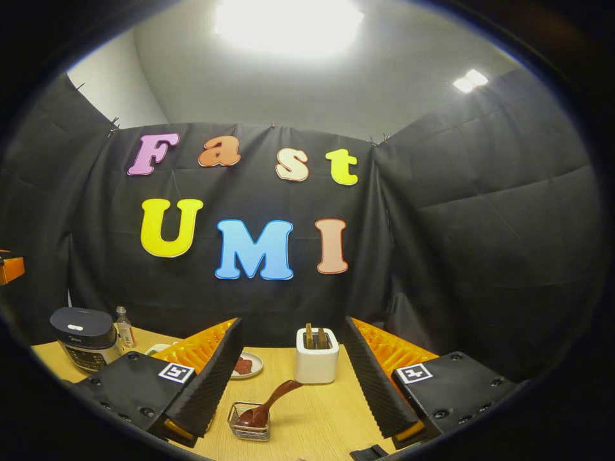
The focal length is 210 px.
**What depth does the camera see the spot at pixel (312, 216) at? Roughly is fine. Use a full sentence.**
The camera is separated from the spot at pixel (312, 216) by 1036 millimetres.

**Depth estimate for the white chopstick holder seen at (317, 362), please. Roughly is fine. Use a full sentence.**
The white chopstick holder seen at (317, 362) is at a depth of 456 millimetres.

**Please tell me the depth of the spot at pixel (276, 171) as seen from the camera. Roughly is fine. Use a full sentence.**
The spot at pixel (276, 171) has a depth from the camera of 1052 millimetres.

